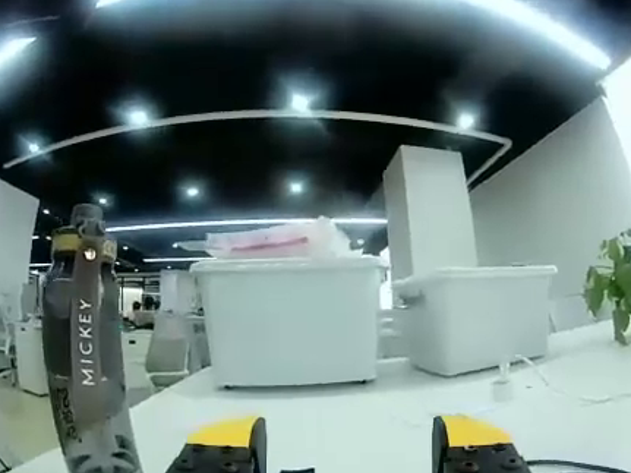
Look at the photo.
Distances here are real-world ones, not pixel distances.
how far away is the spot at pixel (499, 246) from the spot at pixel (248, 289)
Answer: 3.83 m
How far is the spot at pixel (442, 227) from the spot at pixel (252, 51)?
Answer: 2.44 m
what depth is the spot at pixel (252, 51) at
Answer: 2.26 m
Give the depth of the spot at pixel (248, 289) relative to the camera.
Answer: 0.62 m
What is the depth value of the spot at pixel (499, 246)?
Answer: 3.51 m
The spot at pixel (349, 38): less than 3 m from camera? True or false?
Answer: true
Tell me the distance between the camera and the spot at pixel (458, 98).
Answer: 2.61 m
